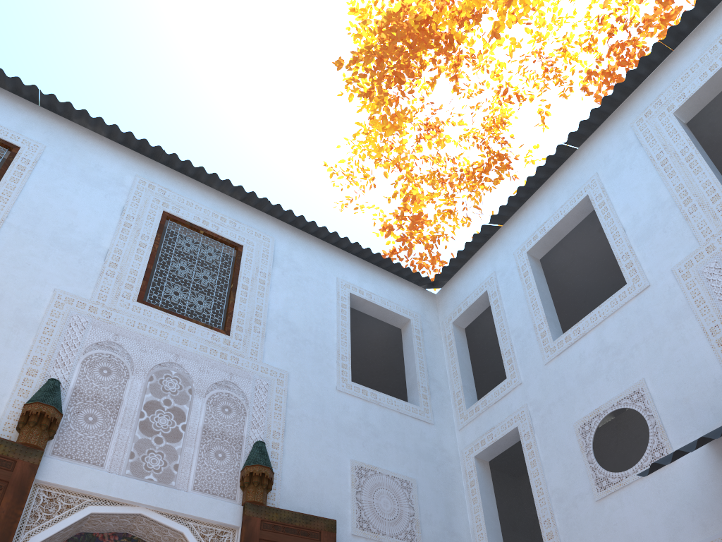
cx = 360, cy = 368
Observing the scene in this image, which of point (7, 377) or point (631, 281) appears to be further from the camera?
point (631, 281)

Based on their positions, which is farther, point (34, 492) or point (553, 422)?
point (553, 422)

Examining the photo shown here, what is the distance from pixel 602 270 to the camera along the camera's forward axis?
5898 millimetres

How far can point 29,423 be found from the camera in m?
3.07

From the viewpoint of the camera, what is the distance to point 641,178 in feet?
13.8

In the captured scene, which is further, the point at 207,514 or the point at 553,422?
the point at 553,422

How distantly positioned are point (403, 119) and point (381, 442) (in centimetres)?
564

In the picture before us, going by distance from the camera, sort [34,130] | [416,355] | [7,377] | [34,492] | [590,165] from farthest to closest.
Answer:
[416,355], [590,165], [34,130], [7,377], [34,492]

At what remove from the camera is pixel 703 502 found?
3081 mm

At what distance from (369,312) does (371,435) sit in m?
1.42

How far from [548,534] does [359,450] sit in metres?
1.36

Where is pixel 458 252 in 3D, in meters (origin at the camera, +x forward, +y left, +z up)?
(5.67, -0.90, 1.07)

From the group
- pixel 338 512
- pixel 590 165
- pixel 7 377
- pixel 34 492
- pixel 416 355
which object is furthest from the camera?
pixel 416 355

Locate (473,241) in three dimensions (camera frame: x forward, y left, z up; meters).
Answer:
(5.55, -1.01, 1.15)

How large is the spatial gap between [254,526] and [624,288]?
2.74m

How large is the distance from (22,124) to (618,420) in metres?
6.98

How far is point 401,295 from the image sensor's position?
5737mm

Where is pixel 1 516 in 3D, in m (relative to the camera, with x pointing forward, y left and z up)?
(2.79, 1.62, -0.67)

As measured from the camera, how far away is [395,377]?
707 cm

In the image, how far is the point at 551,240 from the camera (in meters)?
4.93

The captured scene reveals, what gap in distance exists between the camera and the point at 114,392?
3.54 m

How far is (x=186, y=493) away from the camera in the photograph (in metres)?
3.42

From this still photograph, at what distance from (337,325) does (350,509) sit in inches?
62.5
